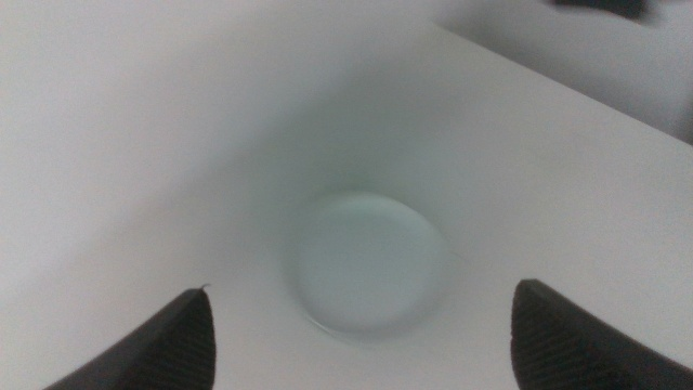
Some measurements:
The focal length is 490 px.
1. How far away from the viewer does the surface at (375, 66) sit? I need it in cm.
Approximately 84.6 centimeters.
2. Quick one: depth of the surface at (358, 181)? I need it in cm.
Roughly 68.6 centimeters from the viewpoint.
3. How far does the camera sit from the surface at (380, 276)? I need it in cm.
Estimated at 57.5 centimeters.
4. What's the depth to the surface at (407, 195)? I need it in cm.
Around 65.8 centimeters.
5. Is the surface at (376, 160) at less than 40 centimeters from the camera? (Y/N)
N
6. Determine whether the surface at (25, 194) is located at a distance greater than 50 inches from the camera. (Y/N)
N
